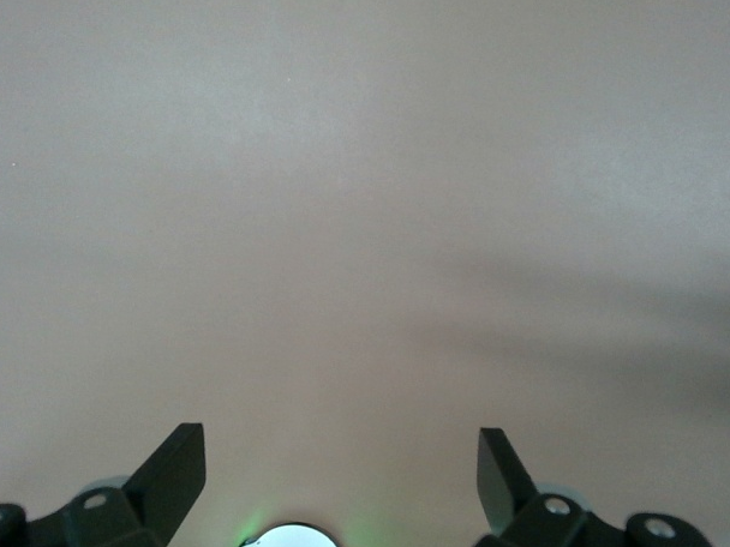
[INFO] 3D distance between point (233, 360) and point (524, 216): 17.4 inches
[INFO] 3D distance between point (426, 233) and point (355, 38): 10.0 inches
[INFO] 3D distance between point (423, 511) and point (554, 95): 24.0 inches
[INFO] distance from camera to point (426, 233): 24.0 inches
[INFO] depth at point (304, 450): 26.7 inches
[INFO] point (423, 511) z-depth: 27.2 inches
